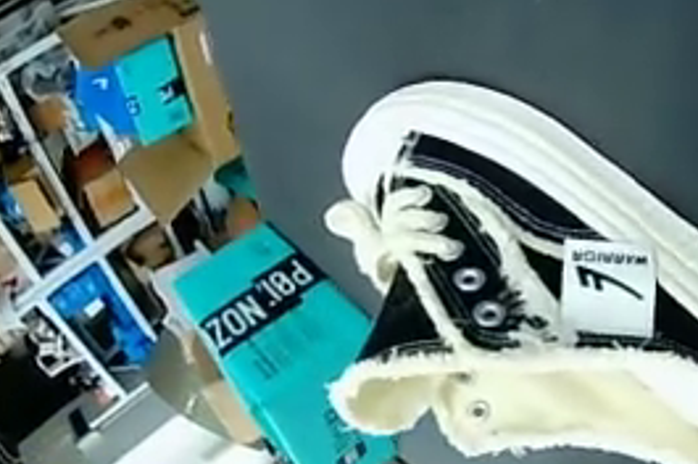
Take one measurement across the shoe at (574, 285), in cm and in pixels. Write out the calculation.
Physical size ~ 13.0 cm
Edge pixels: (539, 448), (602, 156)
Size in pixels = sqrt((602 - 539)**2 + (448 - 156)**2) = 299 px
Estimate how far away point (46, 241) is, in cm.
245.7
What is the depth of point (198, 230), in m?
2.98
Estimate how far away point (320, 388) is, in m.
0.57
